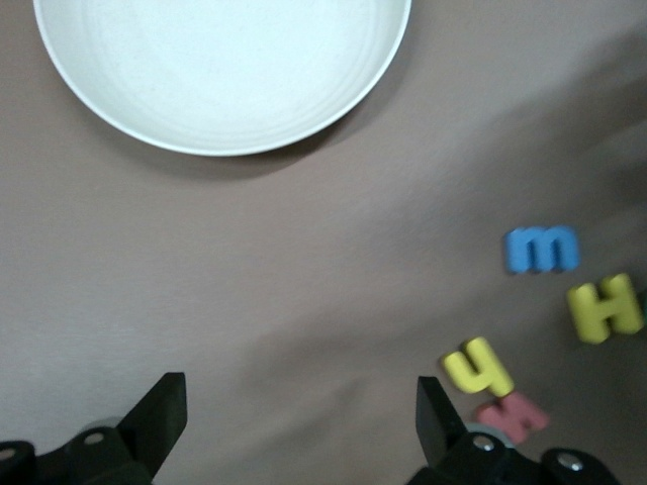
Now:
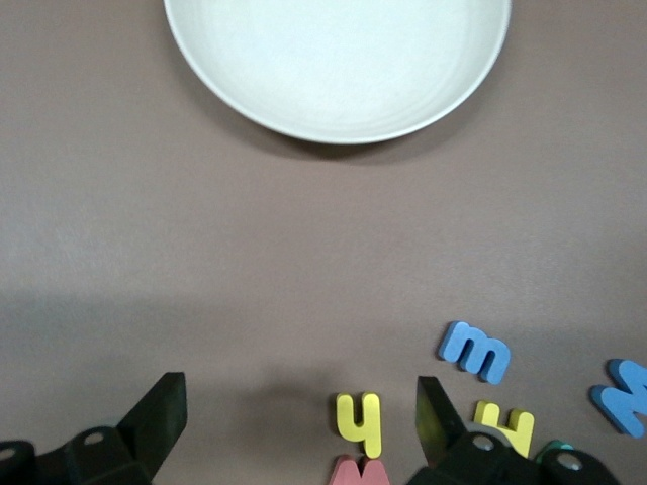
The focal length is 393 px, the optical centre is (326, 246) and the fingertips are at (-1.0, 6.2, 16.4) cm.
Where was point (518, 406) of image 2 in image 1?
[606, 274]
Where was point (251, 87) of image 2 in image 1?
[199, 126]
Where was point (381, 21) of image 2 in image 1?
out of view
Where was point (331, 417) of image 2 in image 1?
[449, 379]
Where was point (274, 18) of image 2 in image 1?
[183, 49]
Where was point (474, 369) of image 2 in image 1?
[548, 265]
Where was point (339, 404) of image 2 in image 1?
[448, 366]
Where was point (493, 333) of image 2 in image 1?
[549, 223]
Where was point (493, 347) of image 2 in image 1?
[555, 235]
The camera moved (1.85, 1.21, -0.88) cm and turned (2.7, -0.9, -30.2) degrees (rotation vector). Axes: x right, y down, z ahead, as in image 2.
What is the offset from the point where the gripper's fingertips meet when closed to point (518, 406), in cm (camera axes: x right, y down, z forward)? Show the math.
In image 1: (606, 274)
Lens distortion: small
Corrected for the turn = (606, 274) rotated by (-2.7, 0.9, 30.2) degrees = (560, 435)
Parallax in x = 560 - 518 = 42 px
Pixels from centre = 560 - 326 = 234 px
Depth = (focal length × move right - pixels from centre × move ahead) / parallax = (393 × 1.85 - 234 × (-0.88)) / 42 = (727.05 - (-205.92)) / 42 = 932.97 / 42 = 22.2 cm
Right of the camera = (x - centre x) × depth / focal length = (518 - 326) × 22.2 / 393 = 10.8 cm
Down from the camera = (y - centre y) × depth / focal length = (406 - 246) × 22.2 / 393 = 9.0 cm
From the fingertips = (right, down, depth) - fingertips = (10.8, 9.0, 22.2) - (-1.0, 6.2, 16.4) = (11.8, 2.8, 5.8) cm
Between the fingers? no
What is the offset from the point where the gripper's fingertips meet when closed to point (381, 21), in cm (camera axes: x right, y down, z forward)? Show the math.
In image 1: out of view, so can't triangulate
Depth by eye ≈ 24.6 cm
Right of the camera = (x - centre x) × depth / focal length = (381 - 326) × 24.6 / 393 = 3.4 cm
Down from the camera = (y - centre y) × depth / focal length = (21 - 246) × 24.6 / 393 = -14.1 cm
From the fingertips = (right, down, depth) - fingertips = (3.4, -14.1, 24.6) - (-1.0, 6.2, 16.4) = (4.4, -20.3, 8.2) cm
Between the fingers? no
